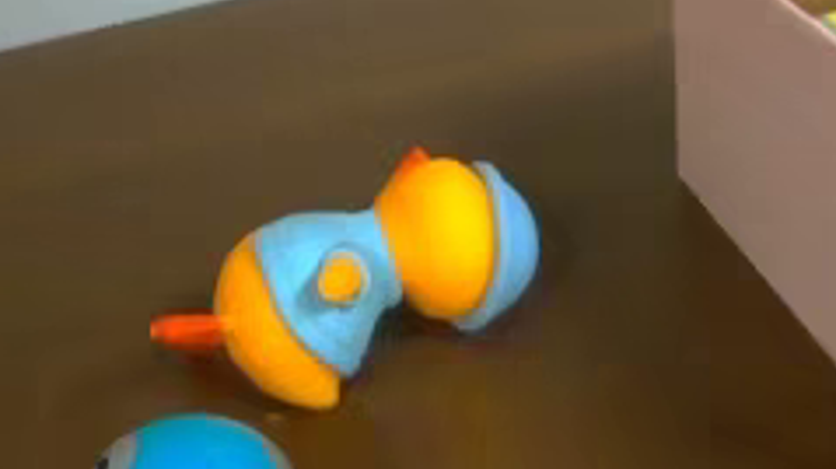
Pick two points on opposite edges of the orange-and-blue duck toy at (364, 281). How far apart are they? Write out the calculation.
True span ~ 10.0 cm
Opposite edges: (229, 353), (520, 200)
Apparent span = sqrt((520 - 229)**2 + (353 - 200)**2) = 329 px
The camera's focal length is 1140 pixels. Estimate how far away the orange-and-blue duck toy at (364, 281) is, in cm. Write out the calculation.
Depth = focal length * true span / apparent span = 1140 * 10.0 / 329 = 34.7 cm
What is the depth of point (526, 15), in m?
0.555
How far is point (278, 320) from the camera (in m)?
0.329
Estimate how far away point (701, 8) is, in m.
0.366
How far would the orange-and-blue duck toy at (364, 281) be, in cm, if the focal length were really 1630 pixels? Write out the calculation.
Depth = focal length * true span / apparent span = 1630 * 10.0 / 329 = 49.5 cm
